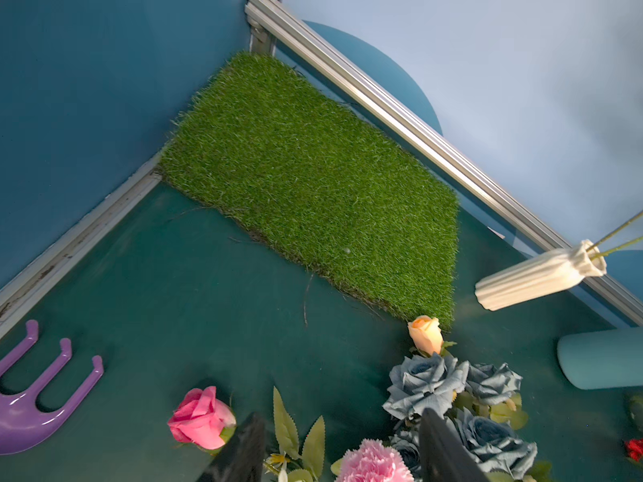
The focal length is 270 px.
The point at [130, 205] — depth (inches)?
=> 13.3 in
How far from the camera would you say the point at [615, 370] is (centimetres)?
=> 40.3 cm
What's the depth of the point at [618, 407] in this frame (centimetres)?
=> 48.9 cm
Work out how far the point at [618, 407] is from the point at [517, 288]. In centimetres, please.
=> 40.1 cm
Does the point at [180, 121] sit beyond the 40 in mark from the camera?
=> no
